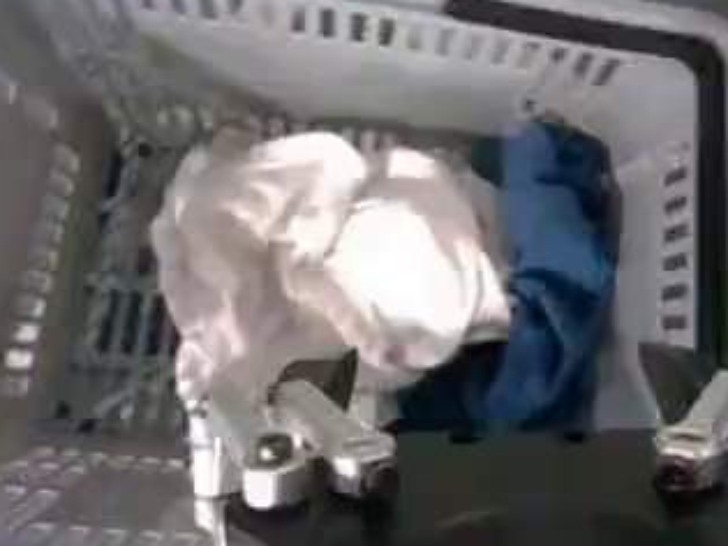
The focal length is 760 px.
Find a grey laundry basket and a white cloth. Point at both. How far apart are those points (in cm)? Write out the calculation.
Grey laundry basket: at (47, 31), depth ≈ 42.5 cm
White cloth: at (320, 244), depth ≈ 42.6 cm
Gap across the image ≈ 19.4 cm
Depth gap = 42.6 - 42.5 = 0.1 cm
Distance = √(gap across the image² + depth gap²) = √(19.4² + 0.1²) = 19.4 cm
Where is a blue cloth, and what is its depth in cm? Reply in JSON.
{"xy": [521, 382], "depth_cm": 43.5}
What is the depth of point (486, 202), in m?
0.463
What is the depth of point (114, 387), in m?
0.498
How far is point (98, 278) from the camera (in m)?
0.511
